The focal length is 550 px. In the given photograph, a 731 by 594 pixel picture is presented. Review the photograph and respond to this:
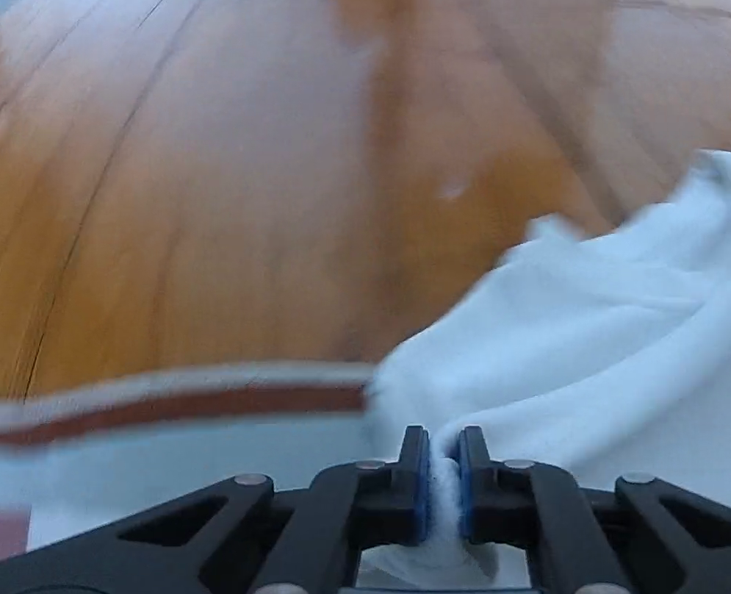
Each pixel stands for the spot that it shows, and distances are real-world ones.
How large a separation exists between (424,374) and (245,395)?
8.0 centimetres

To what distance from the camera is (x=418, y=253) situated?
0.988ft

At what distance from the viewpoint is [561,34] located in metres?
0.52

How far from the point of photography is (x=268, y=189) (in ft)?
1.14

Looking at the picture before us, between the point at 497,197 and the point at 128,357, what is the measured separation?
0.23 metres

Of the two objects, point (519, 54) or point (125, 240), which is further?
point (519, 54)

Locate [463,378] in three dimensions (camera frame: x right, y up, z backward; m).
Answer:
(0.038, -0.032, -0.213)

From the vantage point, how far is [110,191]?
1.186 feet

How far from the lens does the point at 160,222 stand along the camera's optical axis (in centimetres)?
33.3

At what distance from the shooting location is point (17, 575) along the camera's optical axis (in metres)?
0.06

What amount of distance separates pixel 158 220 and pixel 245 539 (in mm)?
294

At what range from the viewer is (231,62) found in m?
0.48

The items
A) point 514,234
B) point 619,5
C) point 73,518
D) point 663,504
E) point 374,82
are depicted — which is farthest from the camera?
point 619,5

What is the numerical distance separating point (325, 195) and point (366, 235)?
4.8cm

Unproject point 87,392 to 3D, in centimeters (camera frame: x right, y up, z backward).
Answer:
(-13.8, -4.4, -24.3)

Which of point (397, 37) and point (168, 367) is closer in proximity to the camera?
point (168, 367)

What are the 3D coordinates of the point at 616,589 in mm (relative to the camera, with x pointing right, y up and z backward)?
(31, -37, -57)

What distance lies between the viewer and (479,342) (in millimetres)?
229

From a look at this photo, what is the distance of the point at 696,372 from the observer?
0.20 meters

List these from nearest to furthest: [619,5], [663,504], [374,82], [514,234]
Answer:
[663,504], [514,234], [374,82], [619,5]

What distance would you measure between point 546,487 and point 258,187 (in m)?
0.30

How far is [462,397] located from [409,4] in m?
0.53

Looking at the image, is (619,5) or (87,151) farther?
(619,5)
